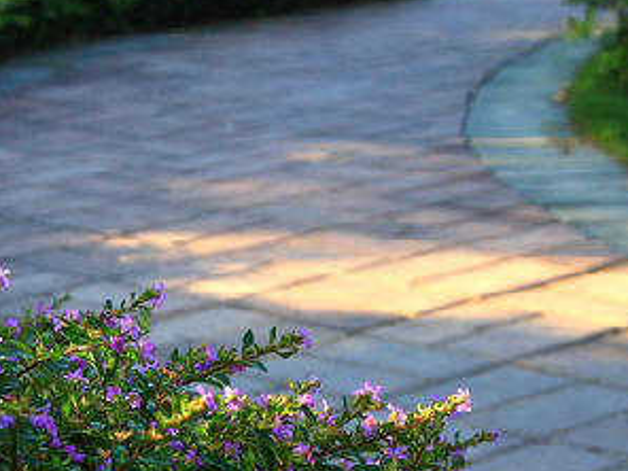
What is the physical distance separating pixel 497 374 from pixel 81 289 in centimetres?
117

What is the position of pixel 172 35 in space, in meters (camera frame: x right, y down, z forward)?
(-0.79, -1.12, 9.78)

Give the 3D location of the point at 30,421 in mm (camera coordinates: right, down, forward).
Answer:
(-293, 193, 1785)

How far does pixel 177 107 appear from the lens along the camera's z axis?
7.54 meters

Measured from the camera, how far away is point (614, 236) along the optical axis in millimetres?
5341

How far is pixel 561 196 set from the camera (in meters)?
5.84

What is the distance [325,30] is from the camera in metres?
9.90

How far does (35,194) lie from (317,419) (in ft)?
12.9

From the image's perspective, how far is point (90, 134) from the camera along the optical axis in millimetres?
6913

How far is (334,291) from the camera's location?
15.6 feet

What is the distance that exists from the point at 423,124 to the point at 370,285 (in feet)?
7.79

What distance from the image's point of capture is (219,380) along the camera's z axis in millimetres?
2045

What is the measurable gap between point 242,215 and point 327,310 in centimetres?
107

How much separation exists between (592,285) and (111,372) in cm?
300

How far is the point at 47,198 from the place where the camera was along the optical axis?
18.9ft

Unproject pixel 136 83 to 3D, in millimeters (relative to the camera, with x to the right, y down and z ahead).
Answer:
(-829, -711, 8155)

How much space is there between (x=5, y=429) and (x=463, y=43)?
304 inches

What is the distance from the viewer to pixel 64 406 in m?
1.89
